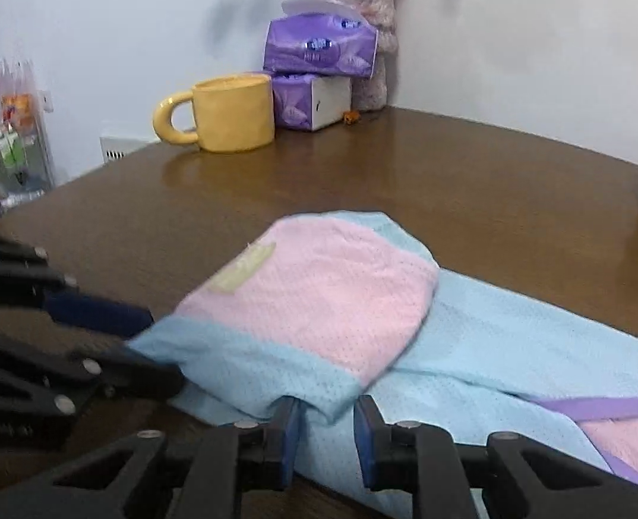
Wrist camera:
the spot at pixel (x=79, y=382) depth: 13.8 centimeters
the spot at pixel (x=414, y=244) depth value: 23.7 centimeters
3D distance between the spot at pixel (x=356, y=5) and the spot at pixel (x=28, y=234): 49.9 centimeters
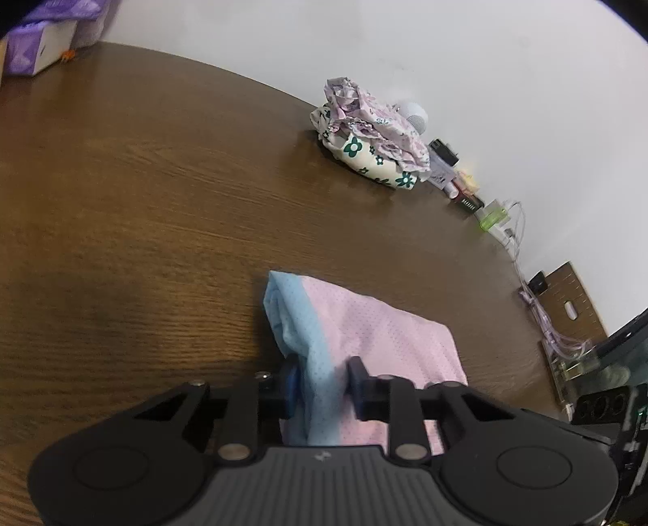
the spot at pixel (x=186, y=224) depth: 18.2 centimeters
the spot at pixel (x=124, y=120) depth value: 19.8 centimeters
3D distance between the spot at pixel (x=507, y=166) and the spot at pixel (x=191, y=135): 89.2 centimeters
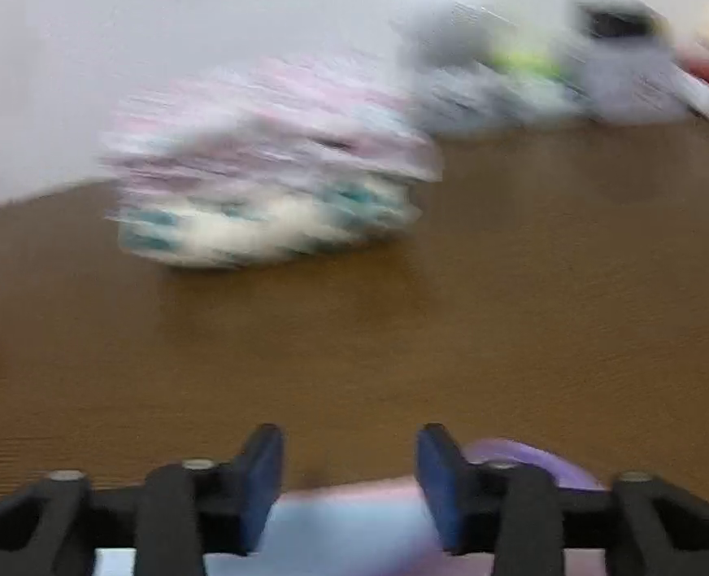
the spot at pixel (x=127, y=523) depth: 8.0 centimeters
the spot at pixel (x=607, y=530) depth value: 7.9 centimeters
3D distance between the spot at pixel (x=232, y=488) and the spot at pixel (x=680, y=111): 43.5 centimeters
